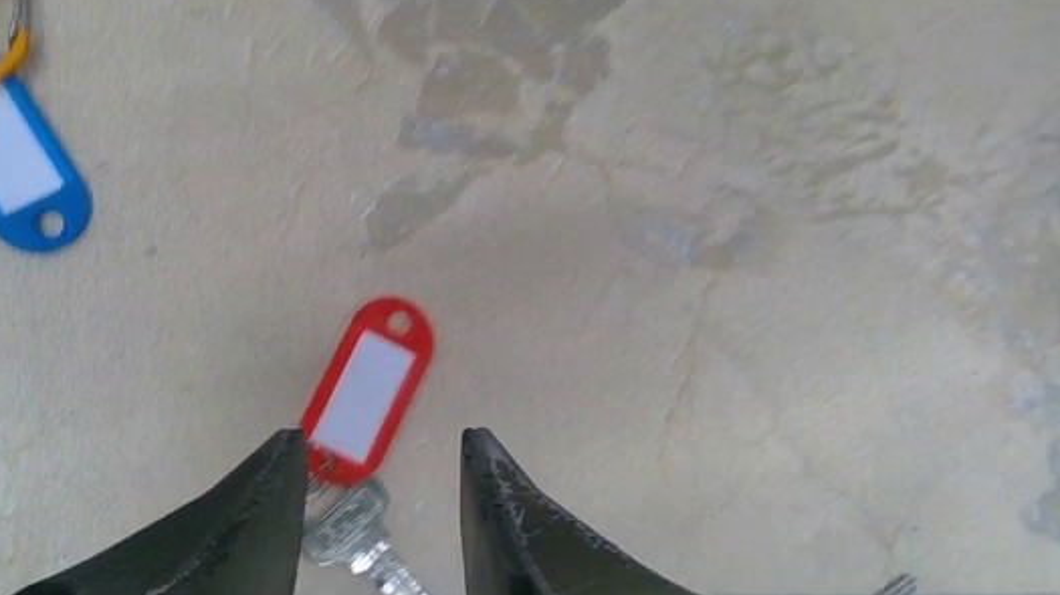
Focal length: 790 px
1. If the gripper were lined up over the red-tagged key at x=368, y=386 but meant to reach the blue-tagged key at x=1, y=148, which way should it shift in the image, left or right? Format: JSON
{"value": "left"}
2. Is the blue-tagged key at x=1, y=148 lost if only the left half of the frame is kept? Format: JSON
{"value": "no"}
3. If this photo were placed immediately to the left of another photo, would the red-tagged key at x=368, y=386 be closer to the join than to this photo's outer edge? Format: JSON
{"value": "no"}
